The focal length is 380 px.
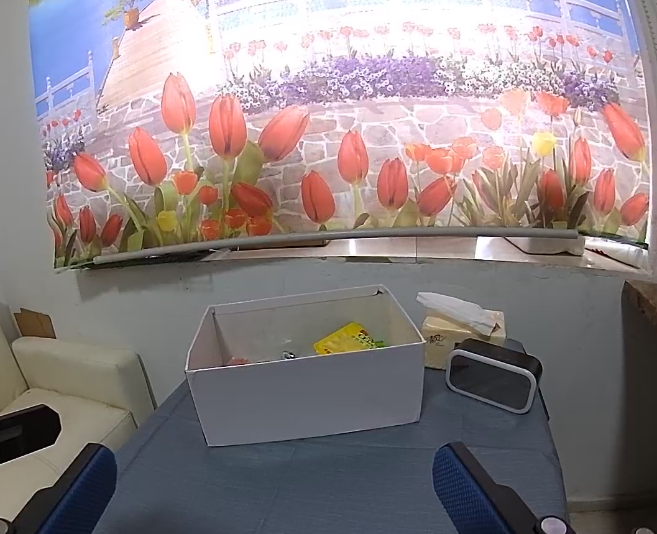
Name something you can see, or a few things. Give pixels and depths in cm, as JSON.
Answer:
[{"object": "tissue box", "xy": [461, 327], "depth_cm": 54.7}, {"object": "yellow packet", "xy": [343, 339], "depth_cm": 56.9}]

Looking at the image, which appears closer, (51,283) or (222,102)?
(222,102)

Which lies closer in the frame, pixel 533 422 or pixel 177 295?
pixel 533 422

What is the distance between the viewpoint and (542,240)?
713 millimetres

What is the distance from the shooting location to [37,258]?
976 mm

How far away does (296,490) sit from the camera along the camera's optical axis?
0.364 meters

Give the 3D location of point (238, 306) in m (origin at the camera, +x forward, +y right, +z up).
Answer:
(0.597, -0.143, -0.063)

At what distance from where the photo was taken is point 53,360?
973 mm

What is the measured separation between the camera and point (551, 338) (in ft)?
2.277

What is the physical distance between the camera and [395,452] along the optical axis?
16.29 inches

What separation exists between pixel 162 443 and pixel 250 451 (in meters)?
0.128

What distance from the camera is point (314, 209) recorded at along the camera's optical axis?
2.407 feet

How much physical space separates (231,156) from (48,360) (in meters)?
0.925

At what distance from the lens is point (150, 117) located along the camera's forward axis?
704 mm

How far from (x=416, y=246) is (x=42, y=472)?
3.404 ft

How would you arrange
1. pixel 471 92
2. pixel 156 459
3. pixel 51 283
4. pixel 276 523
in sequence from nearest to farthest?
pixel 276 523, pixel 156 459, pixel 471 92, pixel 51 283

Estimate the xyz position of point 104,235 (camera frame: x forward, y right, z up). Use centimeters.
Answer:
(81.1, -53.2, 9.6)

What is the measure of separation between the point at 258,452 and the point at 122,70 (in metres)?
0.813
